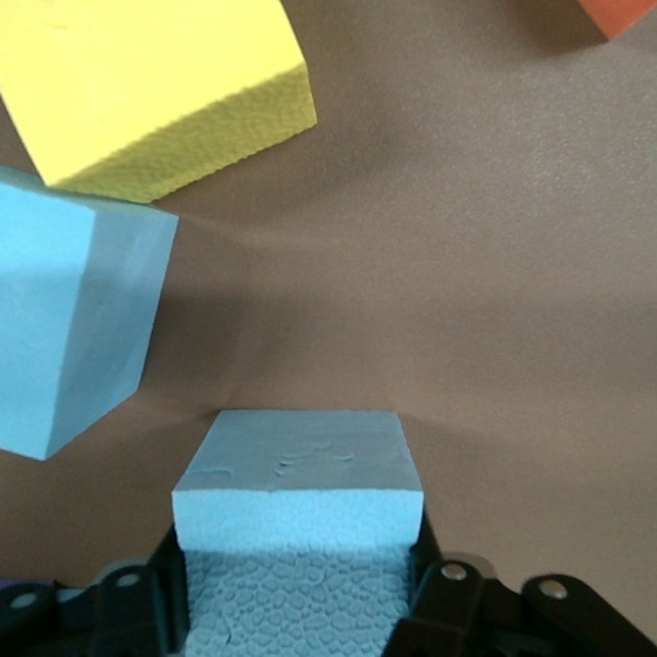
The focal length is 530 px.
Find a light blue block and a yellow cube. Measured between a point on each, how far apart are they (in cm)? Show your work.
Light blue block: pixel (300, 503), depth ≈ 12.2 cm
Yellow cube: pixel (133, 96), depth ≈ 10.6 cm
Offset in the image plane ≈ 9.3 cm
Depth offset = 12.2 − 10.6 = 1.6 cm
Total distance = √(offset in the image plane² + depth offset²) = √(9.3² + 1.6²) = 9.4 cm
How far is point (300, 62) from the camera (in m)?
0.10
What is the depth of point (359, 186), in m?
0.17
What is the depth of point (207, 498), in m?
0.12
